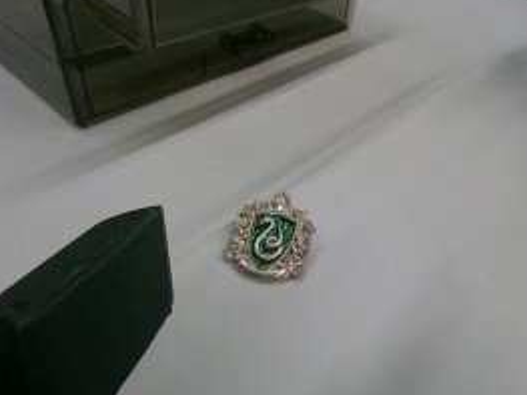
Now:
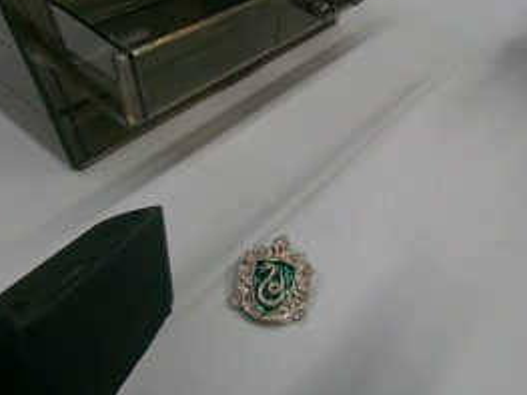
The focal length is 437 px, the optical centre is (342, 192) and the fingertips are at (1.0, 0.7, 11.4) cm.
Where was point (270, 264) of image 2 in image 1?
[270, 217]
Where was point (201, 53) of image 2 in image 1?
out of view
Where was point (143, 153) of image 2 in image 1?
[149, 119]
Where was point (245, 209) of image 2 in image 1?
[247, 173]
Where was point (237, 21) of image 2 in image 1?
out of view
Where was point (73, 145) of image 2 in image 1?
[79, 100]
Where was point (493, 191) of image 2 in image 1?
[497, 180]
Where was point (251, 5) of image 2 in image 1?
out of view
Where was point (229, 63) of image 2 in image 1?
[241, 0]
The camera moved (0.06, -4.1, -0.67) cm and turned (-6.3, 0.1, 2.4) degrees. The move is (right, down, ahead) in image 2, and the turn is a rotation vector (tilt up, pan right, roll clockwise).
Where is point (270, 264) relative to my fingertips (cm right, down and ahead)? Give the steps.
Match in image 1: (270, 217)
Lens distortion: small
Corrected for the turn = (270, 217) rotated by (6.3, -0.1, -2.4) degrees = (269, 172)
Parallax in y = 172 - 264 = -92 px
Pixels from centre = 172 - 192 = -20 px
Depth = (focal length * move down - pixels from centre * move ahead) / parallax = (437 * (-4.1) - (-20) * (-0.67)) / (-92) = (-1791.7 - 13.4) / (-92) = -1805.1 / (-92) = 19.6 cm
Right of the camera = (x - centre x) * depth / focal length = (270 - 342) * 19.6 / 437 = -3.2 cm
Down from the camera = (y - centre y) * depth / focal length = (264 - 192) * 19.6 / 437 = 3.2 cm
Offset = (right, down, depth) - fingertips = (-3.2, 3.2, 19.6) - (1.0, 0.7, 11.4) = (-4.2, 2.5, 8.2) cm
Between the fingers? no
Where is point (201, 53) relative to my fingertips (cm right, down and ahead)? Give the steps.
Match in image 1: out of view, so can't triangulate
Depth by eye ≈ 16.5 cm
Right of the camera = (x - centre x) * depth / focal length = (201 - 342) * 16.5 / 437 = -5.3 cm
Down from the camera = (y - centre y) * depth / focal length = (53 - 192) * 16.5 / 437 = -5.2 cm
Offset = (right, down, depth) - fingertips = (-5.3, -5.2, 16.5) - (1.0, 0.7, 11.4) = (-6.3, -5.9, 5.1) cm
Between the fingers? no
